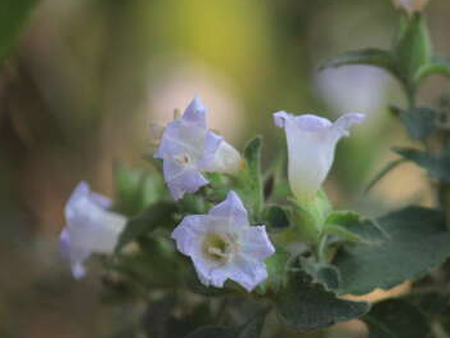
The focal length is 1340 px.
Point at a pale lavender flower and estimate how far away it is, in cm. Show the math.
Pixel: (225, 244)
Opposite edges: (183, 219), (266, 271)
Size in pixels = sqrt((266 - 183)^2 + (271 - 219)^2) = 98 px
Real size ≈ 2.1 cm
Depth = focal length * real size / size in pixels = 1340 * 2.1 / 98 = 28.7 cm
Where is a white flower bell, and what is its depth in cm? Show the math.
Pixel: (311, 148)
Opposite edges: (296, 197), (322, 117)
Size in pixels = sqrt((322 - 296)^2 + (197 - 117)^2) = 84 px
Real size ≈ 1.9 cm
Depth = focal length * real size / size in pixels = 1340 * 1.9 / 84 = 30.3 cm
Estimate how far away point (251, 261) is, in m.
0.288
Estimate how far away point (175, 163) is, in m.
0.295
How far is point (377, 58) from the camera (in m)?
0.346
